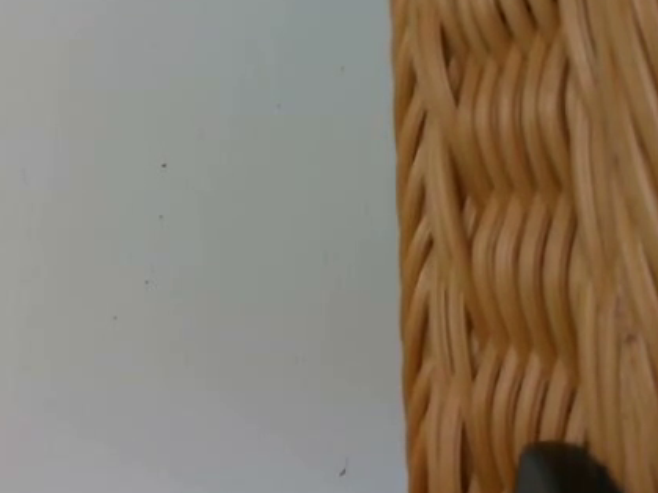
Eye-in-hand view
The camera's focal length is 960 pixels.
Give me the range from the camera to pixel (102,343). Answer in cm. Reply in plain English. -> It's about 26.0 centimeters away.
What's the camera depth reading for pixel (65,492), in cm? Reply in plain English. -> Depth: 25.3 centimeters.
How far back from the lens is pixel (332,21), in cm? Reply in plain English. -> About 30.4 centimeters.
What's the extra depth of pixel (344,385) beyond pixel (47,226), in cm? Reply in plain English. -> Looks like 4.3 centimeters.
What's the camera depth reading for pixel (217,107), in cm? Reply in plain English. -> It's about 28.2 centimeters away.
